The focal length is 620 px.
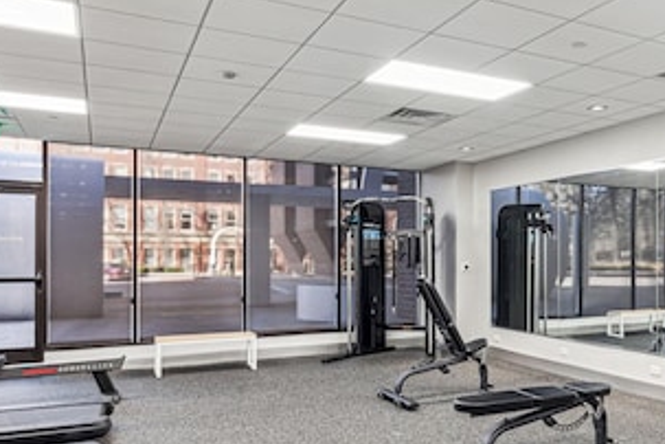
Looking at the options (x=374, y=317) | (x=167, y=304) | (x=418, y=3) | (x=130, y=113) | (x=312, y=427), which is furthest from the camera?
(x=167, y=304)

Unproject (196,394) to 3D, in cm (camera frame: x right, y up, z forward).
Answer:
(-128, -174, 666)

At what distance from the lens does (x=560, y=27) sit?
361cm

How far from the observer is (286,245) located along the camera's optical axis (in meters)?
13.4

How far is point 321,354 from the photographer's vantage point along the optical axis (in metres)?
8.88

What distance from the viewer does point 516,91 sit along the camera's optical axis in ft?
16.5

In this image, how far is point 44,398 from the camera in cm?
615

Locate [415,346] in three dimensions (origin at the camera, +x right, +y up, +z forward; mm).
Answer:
(1278, -1862, 9229)

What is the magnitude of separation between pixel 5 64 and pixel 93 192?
5.96 meters

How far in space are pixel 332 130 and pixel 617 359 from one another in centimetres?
390

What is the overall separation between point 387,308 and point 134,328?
133 inches

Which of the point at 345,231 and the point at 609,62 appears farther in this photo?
the point at 345,231

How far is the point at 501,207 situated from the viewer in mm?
8348

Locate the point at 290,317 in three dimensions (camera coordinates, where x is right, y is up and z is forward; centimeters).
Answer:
(-72, -193, 1291)

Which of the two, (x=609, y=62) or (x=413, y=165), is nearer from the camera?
(x=609, y=62)

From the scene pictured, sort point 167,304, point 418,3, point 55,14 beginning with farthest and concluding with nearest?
point 167,304
point 55,14
point 418,3

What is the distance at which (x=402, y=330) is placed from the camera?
953cm

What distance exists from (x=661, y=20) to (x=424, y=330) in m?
6.40

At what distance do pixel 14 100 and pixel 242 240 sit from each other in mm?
3352

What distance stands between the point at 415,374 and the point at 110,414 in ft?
9.15

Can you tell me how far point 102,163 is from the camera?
11.8 m

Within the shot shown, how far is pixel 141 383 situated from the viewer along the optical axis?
7.36 meters
